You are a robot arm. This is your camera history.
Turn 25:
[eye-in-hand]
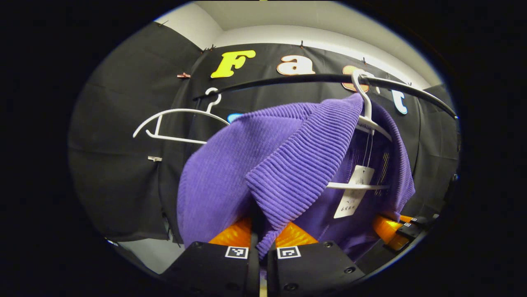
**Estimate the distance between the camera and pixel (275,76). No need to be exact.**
26 in

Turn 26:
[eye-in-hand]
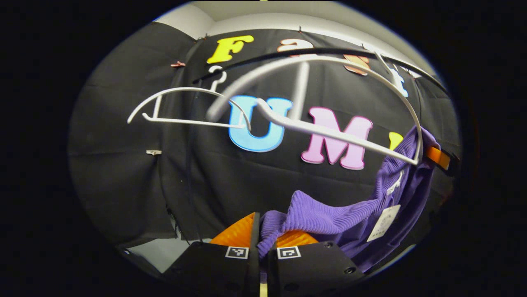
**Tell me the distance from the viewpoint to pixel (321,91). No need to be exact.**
22 in

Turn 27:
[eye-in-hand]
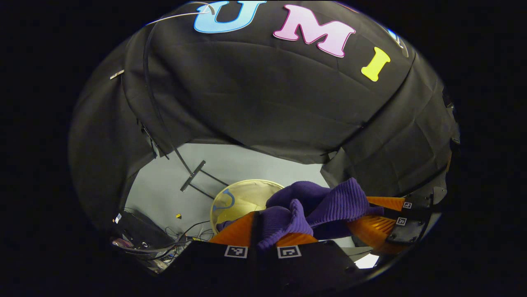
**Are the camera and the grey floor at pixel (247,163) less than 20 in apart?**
no

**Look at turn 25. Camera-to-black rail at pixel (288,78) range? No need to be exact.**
7 in

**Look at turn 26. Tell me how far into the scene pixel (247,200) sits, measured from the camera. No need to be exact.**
26 in

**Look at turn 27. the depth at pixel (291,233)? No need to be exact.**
4 in

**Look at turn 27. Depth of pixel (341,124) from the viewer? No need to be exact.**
27 in

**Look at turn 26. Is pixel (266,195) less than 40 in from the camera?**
yes

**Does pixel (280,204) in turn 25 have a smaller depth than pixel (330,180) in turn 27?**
yes

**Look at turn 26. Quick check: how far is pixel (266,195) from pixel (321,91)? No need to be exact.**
26 in

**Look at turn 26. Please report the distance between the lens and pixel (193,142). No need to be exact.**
27 in

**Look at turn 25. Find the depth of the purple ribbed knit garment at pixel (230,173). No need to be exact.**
5 in

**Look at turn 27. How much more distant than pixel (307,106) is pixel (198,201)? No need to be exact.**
4 in

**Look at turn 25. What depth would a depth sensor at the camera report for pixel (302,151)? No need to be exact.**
4 in

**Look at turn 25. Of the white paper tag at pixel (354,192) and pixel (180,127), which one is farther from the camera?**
pixel (180,127)

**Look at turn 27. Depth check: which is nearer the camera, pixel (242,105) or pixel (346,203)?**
pixel (346,203)

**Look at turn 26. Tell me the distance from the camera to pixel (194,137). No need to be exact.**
27 in

